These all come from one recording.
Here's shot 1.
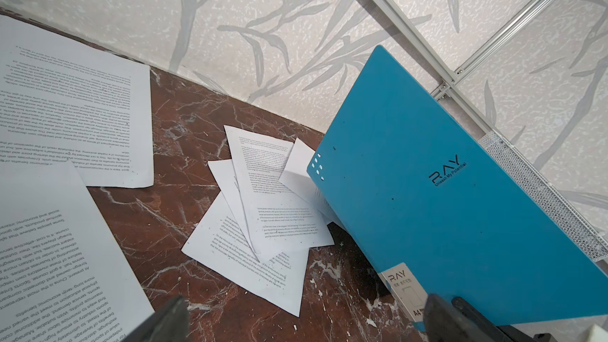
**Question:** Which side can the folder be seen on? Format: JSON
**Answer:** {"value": "right"}

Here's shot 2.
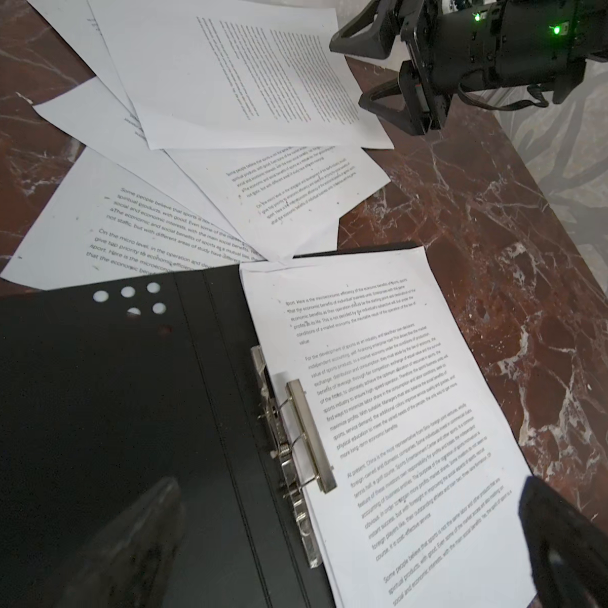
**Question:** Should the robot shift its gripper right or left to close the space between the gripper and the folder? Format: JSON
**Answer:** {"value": "left"}

